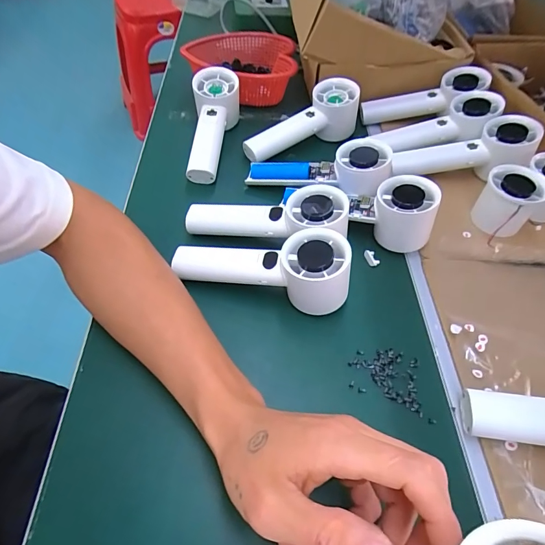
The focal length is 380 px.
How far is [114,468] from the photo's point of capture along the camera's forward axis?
0.267m

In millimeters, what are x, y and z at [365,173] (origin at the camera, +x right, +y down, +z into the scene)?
(94, -101, 389)

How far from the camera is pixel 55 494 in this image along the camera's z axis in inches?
9.86

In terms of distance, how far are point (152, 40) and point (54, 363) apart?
4.122 ft

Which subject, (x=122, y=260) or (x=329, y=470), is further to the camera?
(x=122, y=260)

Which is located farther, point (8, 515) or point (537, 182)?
point (537, 182)

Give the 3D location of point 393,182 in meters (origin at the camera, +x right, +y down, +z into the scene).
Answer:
(0.118, -0.088, 0.375)

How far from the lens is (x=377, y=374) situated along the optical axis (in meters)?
0.314

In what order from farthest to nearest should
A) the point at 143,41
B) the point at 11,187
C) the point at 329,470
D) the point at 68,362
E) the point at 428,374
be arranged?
the point at 143,41 → the point at 68,362 → the point at 428,374 → the point at 11,187 → the point at 329,470

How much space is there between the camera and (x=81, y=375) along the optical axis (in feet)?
0.963

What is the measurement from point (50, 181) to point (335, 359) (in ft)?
0.887

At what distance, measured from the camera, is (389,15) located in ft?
1.654

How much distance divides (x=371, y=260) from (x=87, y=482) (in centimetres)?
30.4

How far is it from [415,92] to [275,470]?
501 mm

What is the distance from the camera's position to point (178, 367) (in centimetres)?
26.0

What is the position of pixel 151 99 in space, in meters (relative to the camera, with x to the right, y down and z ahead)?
(-0.463, -0.663, 1.441)

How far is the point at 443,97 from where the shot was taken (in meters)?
0.504

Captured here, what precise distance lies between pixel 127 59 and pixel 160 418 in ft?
4.898

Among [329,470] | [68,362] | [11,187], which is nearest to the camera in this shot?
[329,470]

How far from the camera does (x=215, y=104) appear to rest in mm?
461

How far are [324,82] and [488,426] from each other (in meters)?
0.417

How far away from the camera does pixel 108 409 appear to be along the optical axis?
0.284 meters
